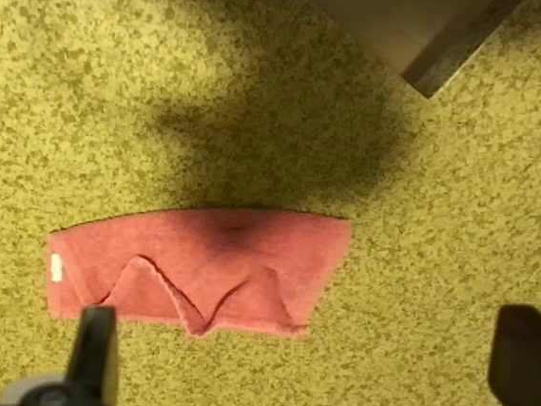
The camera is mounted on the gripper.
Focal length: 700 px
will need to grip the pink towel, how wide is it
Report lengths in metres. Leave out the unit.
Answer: 0.123
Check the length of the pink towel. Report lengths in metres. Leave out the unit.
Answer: 0.260
